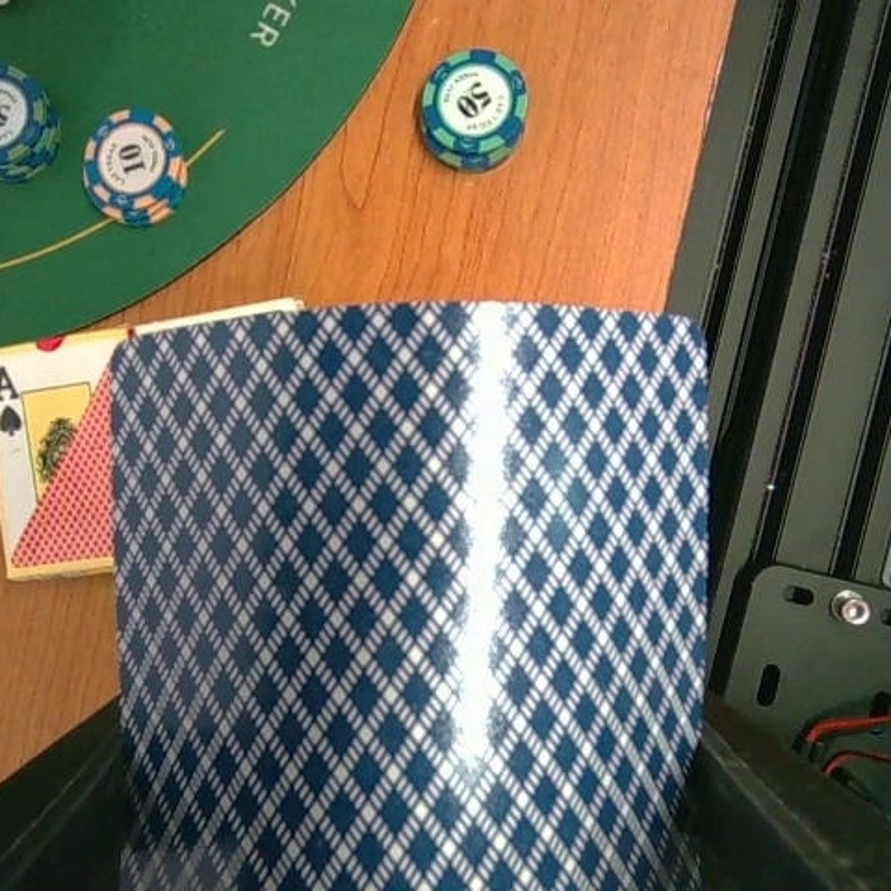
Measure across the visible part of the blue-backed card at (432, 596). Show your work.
True size ~ 6.0 cm
Opposite edges: (116, 596), (706, 596)
Size in the image = 706 - 116 = 590 px
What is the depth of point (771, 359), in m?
0.277
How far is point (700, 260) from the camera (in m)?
0.286
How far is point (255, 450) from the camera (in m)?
0.064
